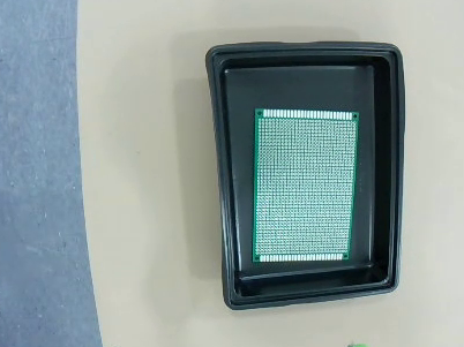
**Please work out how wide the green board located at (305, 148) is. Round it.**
8 cm

